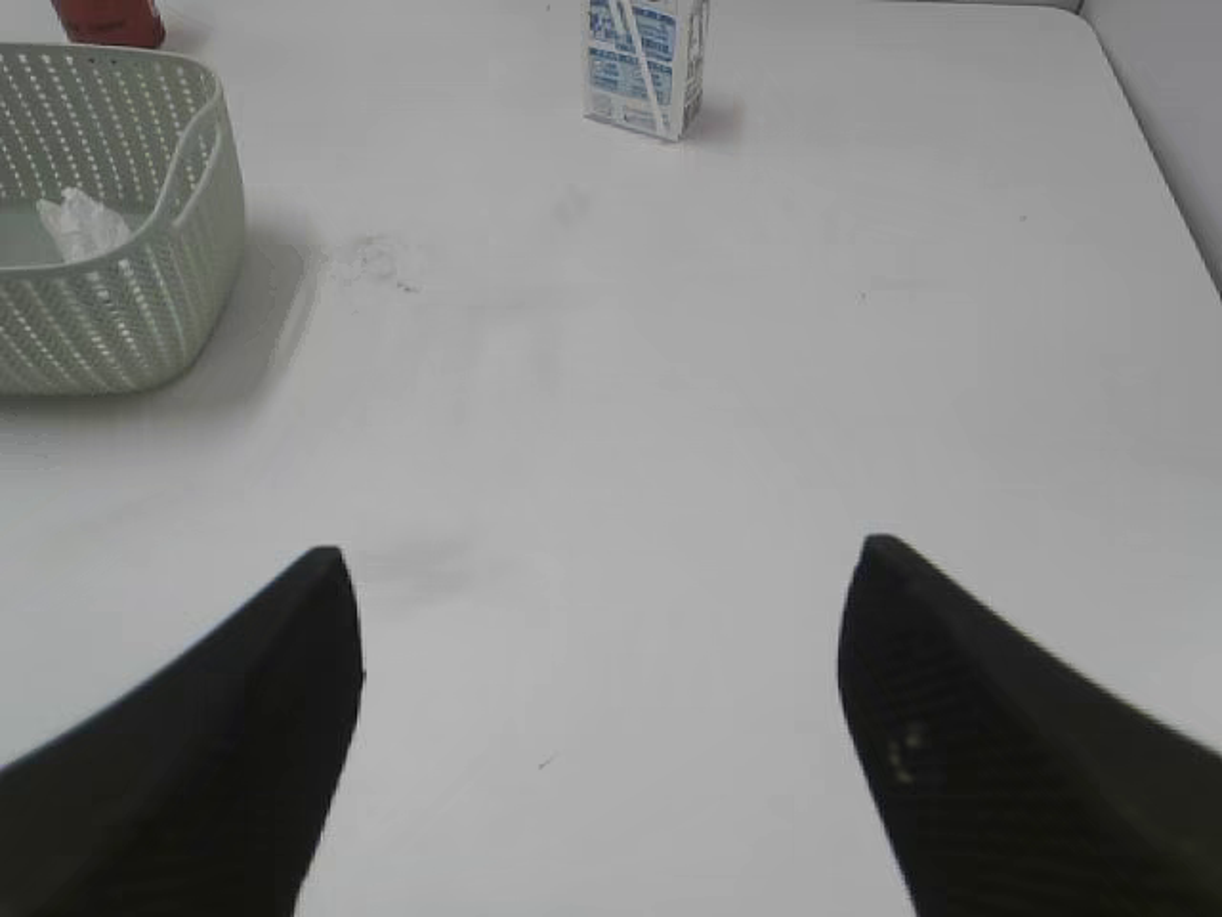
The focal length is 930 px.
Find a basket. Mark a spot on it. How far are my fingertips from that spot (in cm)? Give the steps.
Where the fingertips would meet: pixel (606, 620), depth: about 12.1 cm
Basket: pixel (125, 125), depth: about 44.0 cm
Ahead = object depth - fingertip depth = 44.0 - 12.1 = 31.9 cm
Right of the fingertips: about -22.7 cm
Down from the fingertips: about -16.4 cm
Total distance = sqrt(ahead^2 + right^2 + down^2) = sqrt(31.9^2 + (-22.7)^2 + (-16.4)^2) = 42.4 cm
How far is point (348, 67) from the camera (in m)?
0.550
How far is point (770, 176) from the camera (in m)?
0.483
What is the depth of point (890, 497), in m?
0.361
